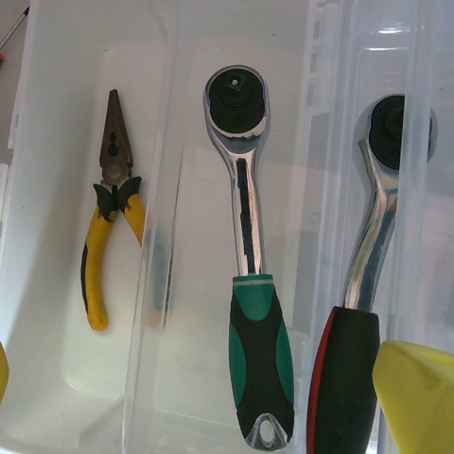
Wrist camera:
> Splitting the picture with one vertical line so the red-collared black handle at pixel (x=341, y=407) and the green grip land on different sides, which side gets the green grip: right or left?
left
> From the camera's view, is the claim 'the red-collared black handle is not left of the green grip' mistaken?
no
